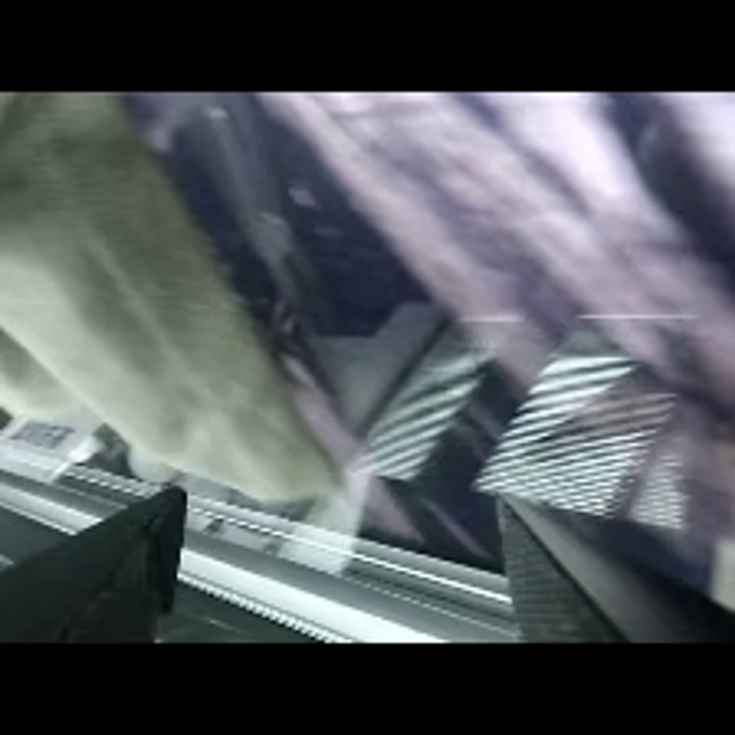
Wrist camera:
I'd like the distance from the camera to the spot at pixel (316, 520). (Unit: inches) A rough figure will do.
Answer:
Its depth is about 11 inches.
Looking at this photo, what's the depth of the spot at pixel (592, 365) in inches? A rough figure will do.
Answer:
I'd say 6 inches.
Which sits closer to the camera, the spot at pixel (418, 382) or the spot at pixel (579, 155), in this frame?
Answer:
The spot at pixel (579, 155).
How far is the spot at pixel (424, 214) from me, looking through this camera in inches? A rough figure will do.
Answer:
It's 6 inches away.
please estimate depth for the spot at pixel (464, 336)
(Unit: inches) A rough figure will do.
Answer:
The depth is 7 inches.
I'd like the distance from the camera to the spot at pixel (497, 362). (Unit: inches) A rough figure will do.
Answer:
That's 7 inches.
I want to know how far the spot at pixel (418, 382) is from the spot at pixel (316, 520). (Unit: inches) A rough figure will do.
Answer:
They're about 4 inches apart.
